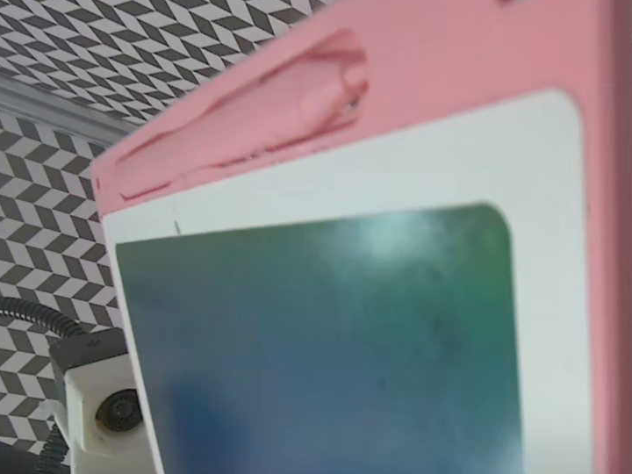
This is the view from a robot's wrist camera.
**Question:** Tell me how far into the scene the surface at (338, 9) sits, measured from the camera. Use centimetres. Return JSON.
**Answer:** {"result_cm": 7}

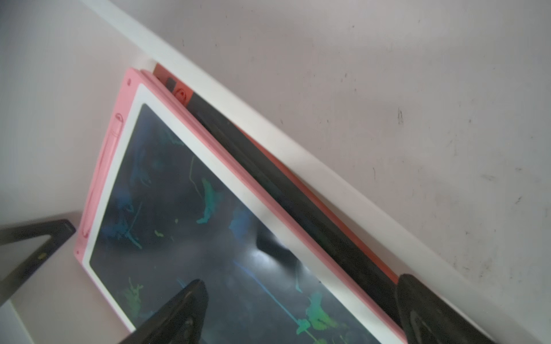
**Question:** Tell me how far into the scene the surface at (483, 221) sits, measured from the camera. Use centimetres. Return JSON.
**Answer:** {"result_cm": 13}

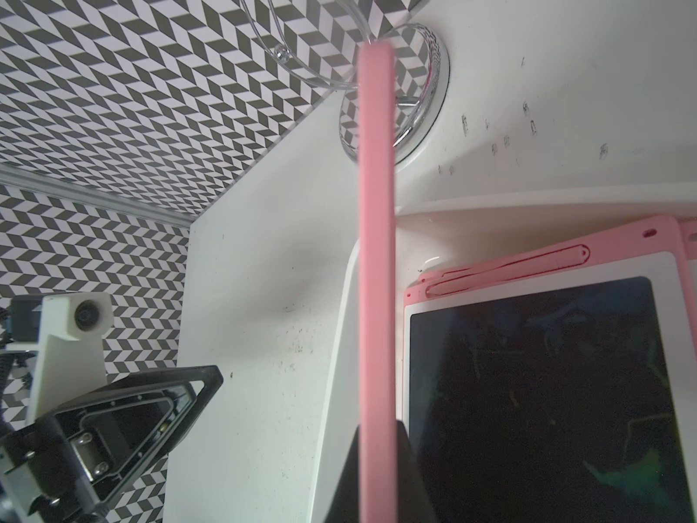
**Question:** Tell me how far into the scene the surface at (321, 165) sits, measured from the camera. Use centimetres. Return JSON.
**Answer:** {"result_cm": 41}

